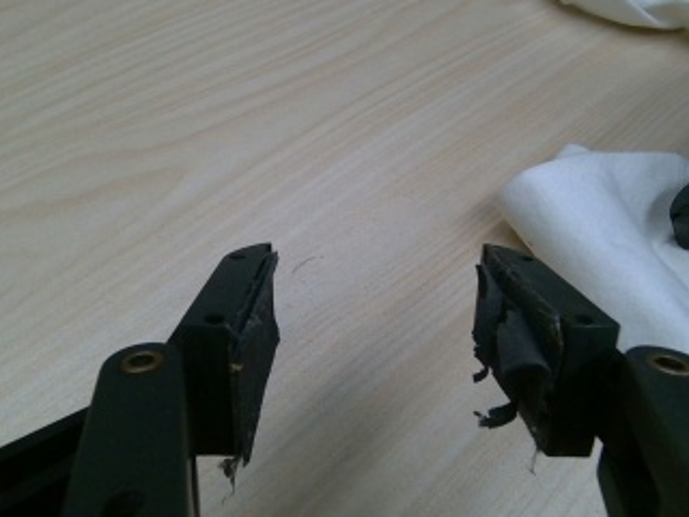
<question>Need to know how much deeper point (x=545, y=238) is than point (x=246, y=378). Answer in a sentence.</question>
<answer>The camera's distance to point (x=545, y=238) is greater than its distance to point (x=246, y=378) by 72 mm.</answer>
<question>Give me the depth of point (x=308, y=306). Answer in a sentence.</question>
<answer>In camera coordinates, point (x=308, y=306) has a depth of 145 mm.</answer>
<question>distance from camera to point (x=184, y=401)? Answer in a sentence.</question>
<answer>Seen from the camera, point (x=184, y=401) lies at a depth of 61 mm.</answer>
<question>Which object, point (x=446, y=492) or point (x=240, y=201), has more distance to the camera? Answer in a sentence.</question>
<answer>Of point (x=446, y=492) and point (x=240, y=201), the one farther from the camera is point (x=240, y=201).</answer>
